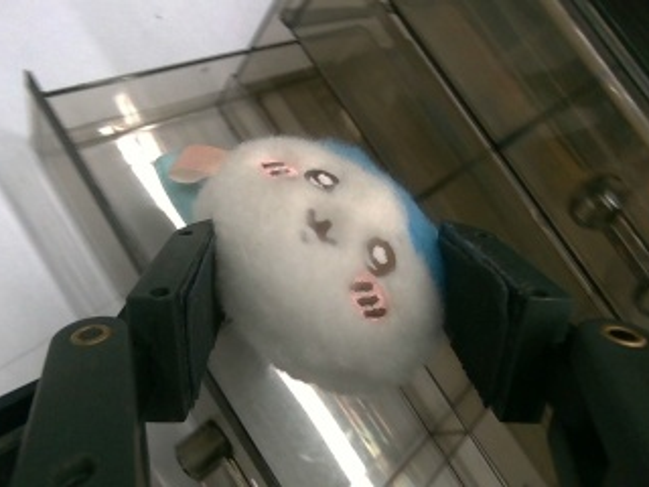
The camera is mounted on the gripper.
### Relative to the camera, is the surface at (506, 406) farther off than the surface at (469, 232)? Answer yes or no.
no

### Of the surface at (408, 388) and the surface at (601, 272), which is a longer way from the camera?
surface at (408, 388)

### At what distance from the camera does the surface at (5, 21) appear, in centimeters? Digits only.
13.5

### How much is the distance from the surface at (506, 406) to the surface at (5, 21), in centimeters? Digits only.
17.7

